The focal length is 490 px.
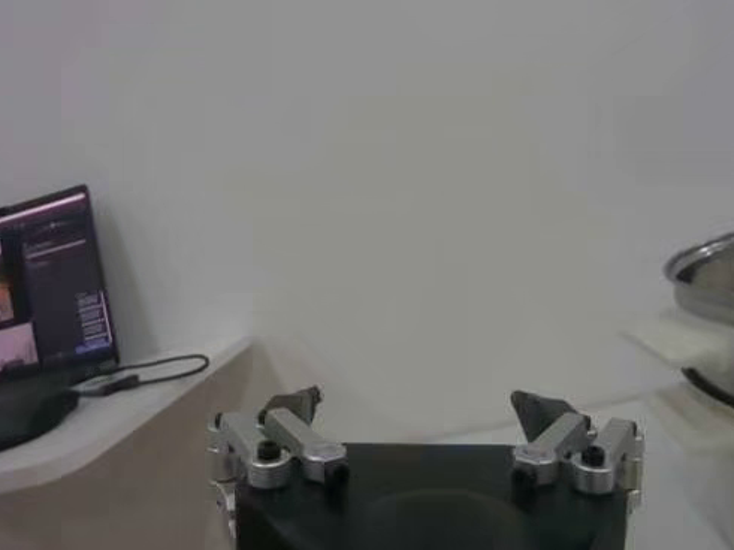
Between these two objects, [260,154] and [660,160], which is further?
[260,154]

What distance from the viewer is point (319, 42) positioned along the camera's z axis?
63.6 centimetres

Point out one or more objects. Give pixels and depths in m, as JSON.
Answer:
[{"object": "lit screen", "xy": [8, 284], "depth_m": 0.733}]

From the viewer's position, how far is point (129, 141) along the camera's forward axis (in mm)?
706

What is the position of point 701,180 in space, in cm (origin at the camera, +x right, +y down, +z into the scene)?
(40.2, -11.4, 56.1)

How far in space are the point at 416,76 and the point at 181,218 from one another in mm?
373

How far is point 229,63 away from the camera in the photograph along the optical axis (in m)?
0.664

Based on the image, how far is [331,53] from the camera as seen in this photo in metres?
0.635

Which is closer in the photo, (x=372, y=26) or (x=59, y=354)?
(x=372, y=26)

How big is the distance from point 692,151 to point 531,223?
0.672 feet

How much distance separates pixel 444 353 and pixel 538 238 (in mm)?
193

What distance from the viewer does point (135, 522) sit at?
0.775 metres

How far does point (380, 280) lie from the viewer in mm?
656

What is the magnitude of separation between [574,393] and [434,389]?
0.183 metres

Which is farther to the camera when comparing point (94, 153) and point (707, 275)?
point (94, 153)

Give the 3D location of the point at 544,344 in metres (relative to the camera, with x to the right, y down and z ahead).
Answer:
(0.231, 0.090, 0.623)

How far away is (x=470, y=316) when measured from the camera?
63.8cm

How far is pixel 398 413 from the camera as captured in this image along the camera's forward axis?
2.202ft
